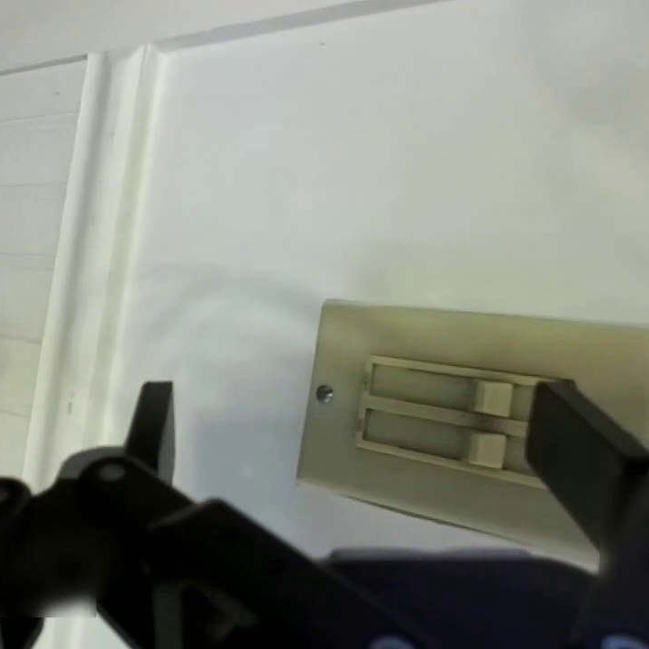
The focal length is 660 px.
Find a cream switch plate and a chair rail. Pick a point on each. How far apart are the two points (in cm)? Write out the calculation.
Cream switch plate: at (488, 334), depth ≈ 21.5 cm
Chair rail: at (94, 233), depth ≈ 36.6 cm
Gap in the image plane ≈ 16.8 cm
Depth gap = 36.6 - 21.5 = 15.1 cm
Distance = sqrt(gap in the image plane^2 + depth gap^2) = sqrt(16.8^2 + 15.1^2) = 22.6 cm
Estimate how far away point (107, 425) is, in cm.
35.7
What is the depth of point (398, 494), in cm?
22.4
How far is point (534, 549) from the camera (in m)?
0.204
